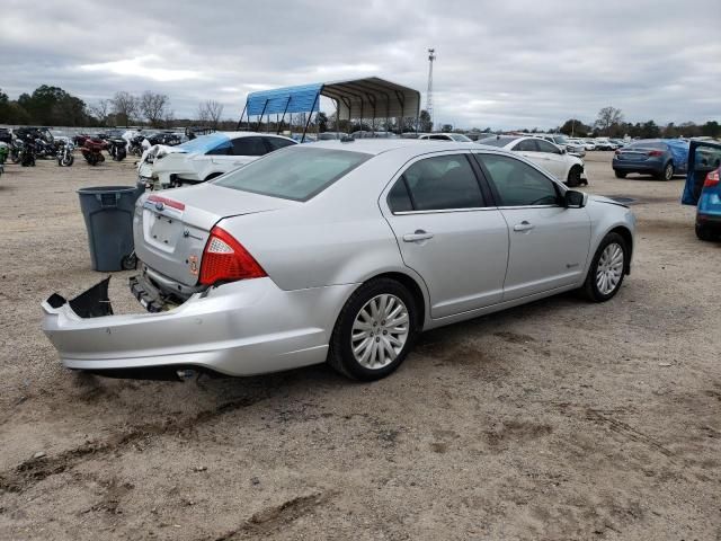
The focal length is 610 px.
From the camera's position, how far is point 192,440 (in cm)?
331

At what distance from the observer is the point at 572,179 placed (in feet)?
57.2

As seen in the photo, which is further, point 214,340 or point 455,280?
point 455,280

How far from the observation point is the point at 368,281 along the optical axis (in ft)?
12.5

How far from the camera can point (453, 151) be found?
4.61 m

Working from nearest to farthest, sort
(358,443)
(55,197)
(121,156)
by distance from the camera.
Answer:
(358,443) → (55,197) → (121,156)

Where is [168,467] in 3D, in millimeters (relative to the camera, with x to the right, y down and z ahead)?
(-958, 981, 3043)

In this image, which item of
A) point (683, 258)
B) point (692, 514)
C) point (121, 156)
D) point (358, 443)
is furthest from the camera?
point (121, 156)

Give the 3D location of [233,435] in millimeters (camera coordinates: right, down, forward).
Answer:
(-700, 912, 3369)

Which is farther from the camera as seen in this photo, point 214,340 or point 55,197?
point 55,197

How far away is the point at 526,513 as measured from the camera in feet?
8.98

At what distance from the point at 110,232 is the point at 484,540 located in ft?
17.6

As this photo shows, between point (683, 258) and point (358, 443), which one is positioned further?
point (683, 258)

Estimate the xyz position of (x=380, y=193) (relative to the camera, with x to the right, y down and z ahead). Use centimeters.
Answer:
(13, -50, 399)

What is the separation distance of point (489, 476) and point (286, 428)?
45.2 inches

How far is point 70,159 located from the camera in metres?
24.8

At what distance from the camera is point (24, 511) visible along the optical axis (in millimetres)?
2684

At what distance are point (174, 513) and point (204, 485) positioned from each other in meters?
0.23

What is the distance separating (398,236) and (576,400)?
1533 mm

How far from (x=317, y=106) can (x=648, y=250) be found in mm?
11018

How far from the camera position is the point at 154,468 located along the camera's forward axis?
303 centimetres

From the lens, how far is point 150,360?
3.26 m

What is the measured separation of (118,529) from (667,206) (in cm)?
1372
